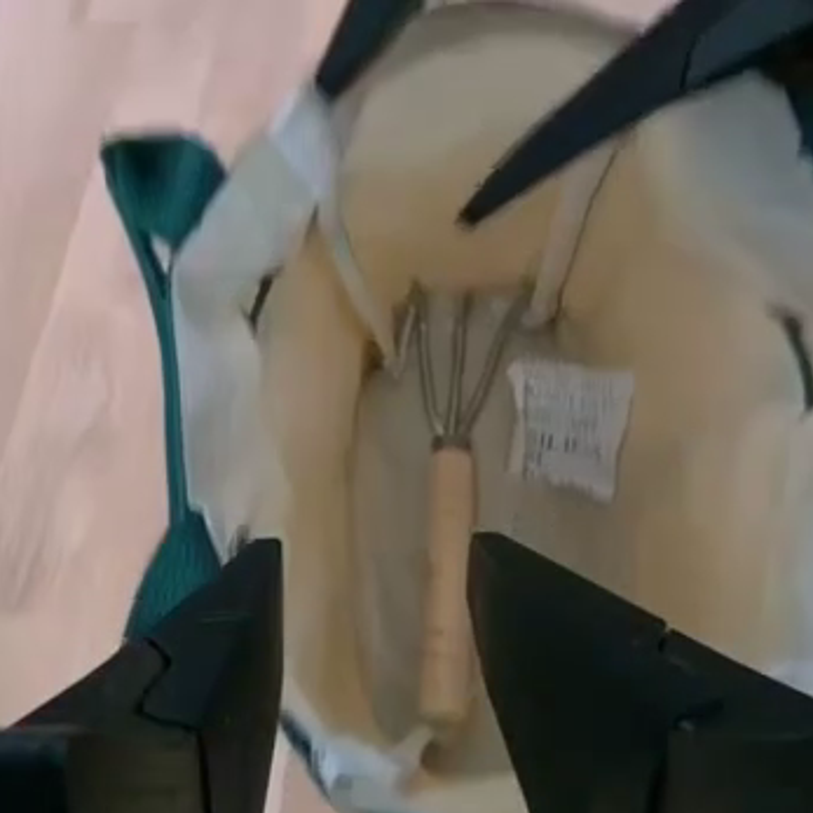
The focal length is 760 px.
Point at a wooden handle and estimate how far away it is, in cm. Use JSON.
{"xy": [451, 465], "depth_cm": 28.2}
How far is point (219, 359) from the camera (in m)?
0.17
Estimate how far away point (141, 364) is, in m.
0.33
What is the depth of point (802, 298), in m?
0.17
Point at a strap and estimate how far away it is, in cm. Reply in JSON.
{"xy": [165, 174], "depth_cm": 17.2}
